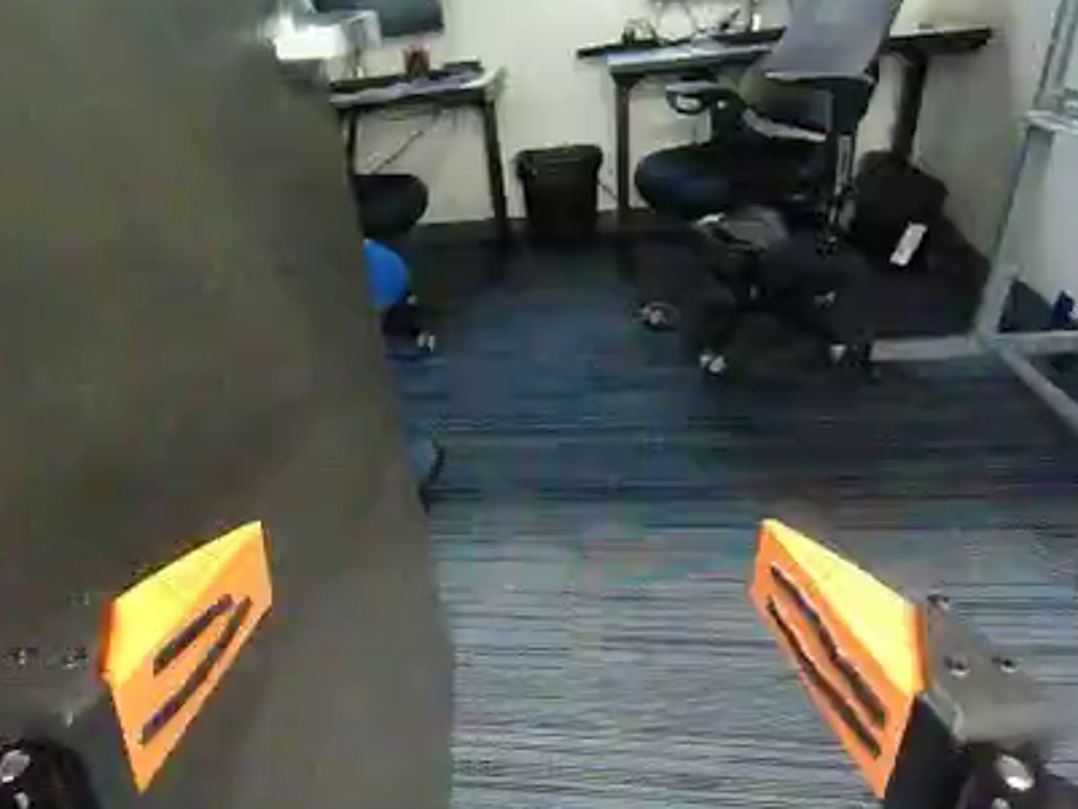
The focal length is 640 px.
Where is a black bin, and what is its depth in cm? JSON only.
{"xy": [557, 178], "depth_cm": 273.8}
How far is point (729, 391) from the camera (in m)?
1.76
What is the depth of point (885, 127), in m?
2.67
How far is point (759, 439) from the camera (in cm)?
156.9
